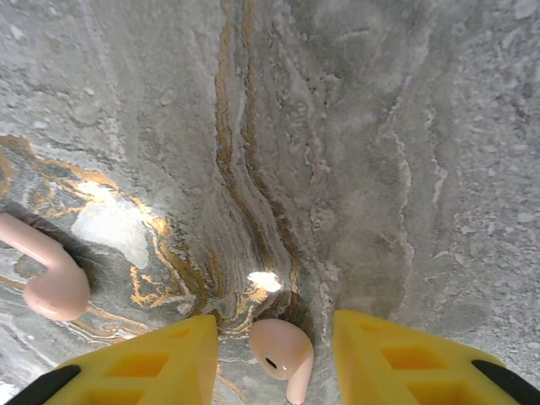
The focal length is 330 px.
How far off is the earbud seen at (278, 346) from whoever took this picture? Approximately 9.0 centimetres.
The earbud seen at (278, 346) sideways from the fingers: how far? Just about 0.1 centimetres to the right.
